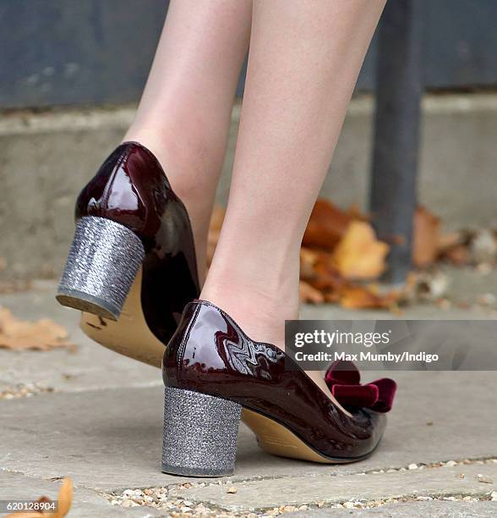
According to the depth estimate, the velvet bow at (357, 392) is 110.6 centimeters from the camera.
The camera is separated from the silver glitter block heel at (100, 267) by 101.6 centimeters.
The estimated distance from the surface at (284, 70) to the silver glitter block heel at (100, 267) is 18.2 centimeters.
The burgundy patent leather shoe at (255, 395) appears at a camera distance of 101.2 centimeters.
